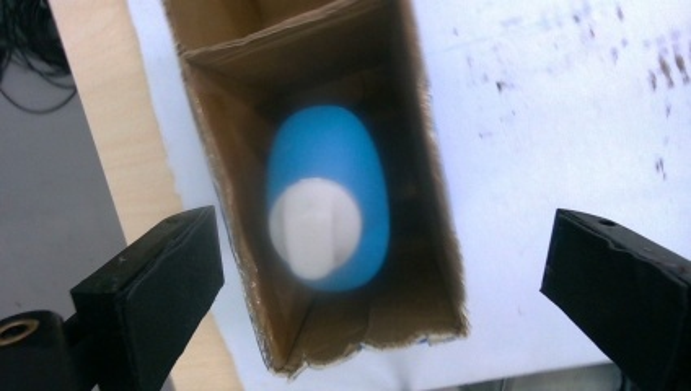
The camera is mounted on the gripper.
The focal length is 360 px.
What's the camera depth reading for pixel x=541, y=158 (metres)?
~0.295 m
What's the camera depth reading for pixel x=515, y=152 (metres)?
~0.296 m
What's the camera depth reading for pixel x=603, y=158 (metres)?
~0.290 m
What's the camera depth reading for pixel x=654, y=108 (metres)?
~0.281 m
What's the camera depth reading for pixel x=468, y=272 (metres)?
~0.314 m
